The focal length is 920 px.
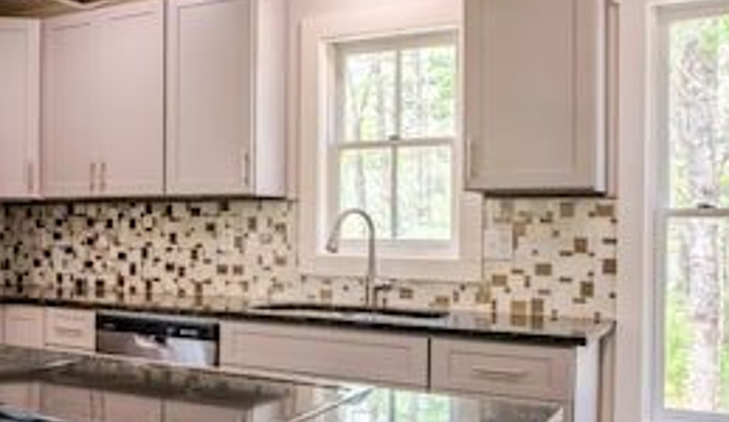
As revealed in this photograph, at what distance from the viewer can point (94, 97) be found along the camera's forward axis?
4134 mm

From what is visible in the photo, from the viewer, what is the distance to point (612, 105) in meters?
3.56

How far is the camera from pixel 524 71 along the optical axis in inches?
134

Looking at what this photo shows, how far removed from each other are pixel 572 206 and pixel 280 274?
1.23 metres

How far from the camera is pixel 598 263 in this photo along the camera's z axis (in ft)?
11.7

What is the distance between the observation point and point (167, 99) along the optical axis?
3.98 meters

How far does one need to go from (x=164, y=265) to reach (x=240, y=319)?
1004 millimetres

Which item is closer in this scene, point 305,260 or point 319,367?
point 319,367

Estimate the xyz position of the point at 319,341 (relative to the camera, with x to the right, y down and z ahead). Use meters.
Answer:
(-0.16, 0.47, 3.28)

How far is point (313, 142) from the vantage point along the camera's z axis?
4038mm

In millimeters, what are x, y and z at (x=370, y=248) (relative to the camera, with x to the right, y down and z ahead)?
(10, 160, 3794)

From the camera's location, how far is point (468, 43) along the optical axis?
349cm

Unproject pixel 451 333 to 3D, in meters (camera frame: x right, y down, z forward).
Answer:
(0.27, 0.41, 3.10)

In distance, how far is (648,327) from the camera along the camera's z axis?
3.50m

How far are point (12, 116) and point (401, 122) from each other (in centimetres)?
181

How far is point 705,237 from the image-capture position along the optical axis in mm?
3557

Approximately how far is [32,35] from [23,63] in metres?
0.14

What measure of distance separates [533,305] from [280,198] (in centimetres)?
115

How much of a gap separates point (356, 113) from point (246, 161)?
549 millimetres
